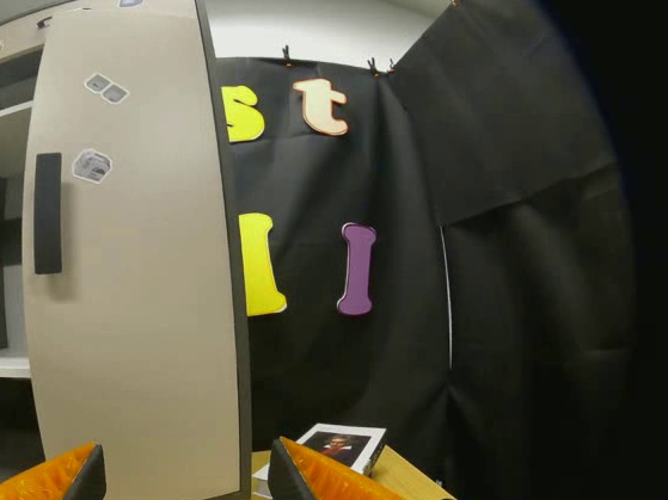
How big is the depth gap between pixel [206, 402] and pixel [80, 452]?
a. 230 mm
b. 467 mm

a

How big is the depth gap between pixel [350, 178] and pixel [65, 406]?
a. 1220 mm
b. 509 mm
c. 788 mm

c

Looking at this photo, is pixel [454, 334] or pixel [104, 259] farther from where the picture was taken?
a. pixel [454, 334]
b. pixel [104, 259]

a

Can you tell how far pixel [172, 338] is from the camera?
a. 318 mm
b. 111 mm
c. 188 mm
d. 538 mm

a

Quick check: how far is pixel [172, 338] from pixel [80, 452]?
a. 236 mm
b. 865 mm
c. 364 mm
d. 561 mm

a

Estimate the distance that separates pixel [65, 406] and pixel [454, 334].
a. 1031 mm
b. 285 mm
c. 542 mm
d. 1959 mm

a

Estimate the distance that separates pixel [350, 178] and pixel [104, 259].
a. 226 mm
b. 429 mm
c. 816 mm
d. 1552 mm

c

